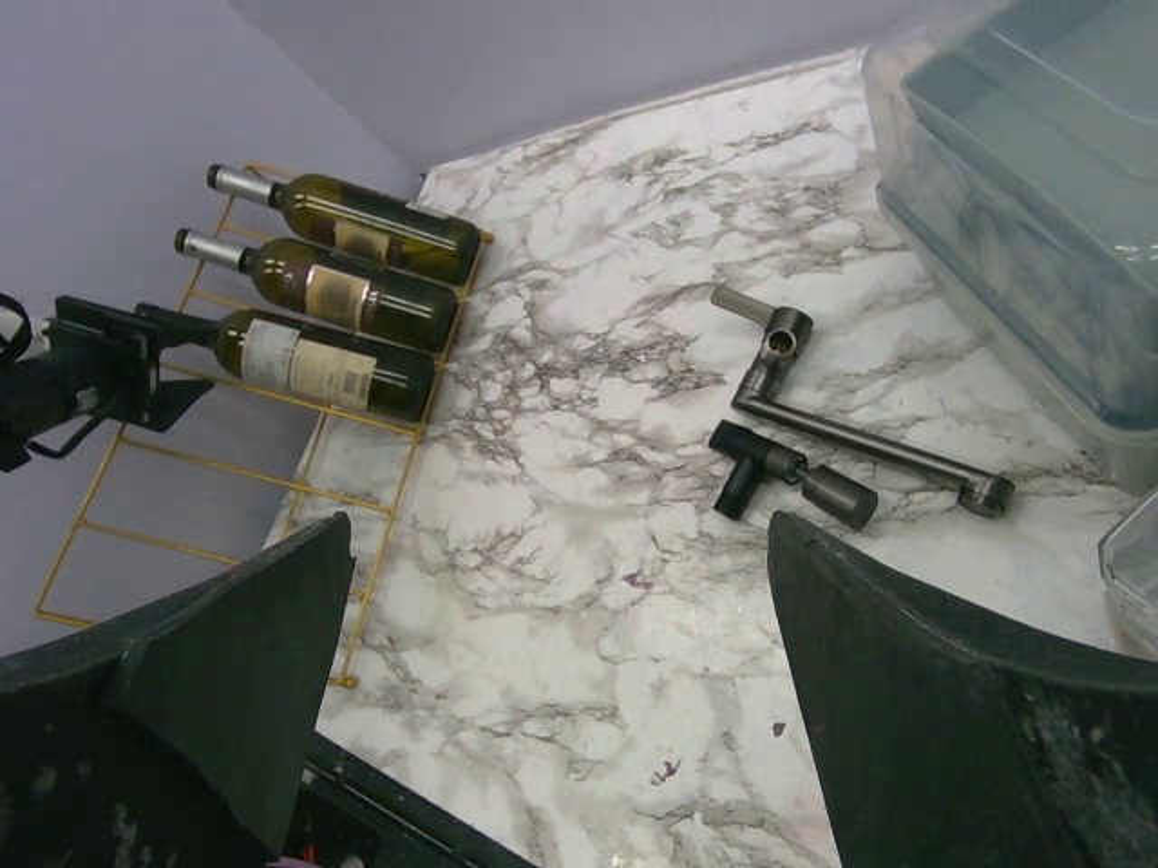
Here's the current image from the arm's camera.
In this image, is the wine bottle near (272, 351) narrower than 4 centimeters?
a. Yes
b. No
b

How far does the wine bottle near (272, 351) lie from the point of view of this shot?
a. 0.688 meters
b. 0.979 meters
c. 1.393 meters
a

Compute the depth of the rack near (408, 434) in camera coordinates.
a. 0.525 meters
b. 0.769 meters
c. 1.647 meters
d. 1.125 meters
b

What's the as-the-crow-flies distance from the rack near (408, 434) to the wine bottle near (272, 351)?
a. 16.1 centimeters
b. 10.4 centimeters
a

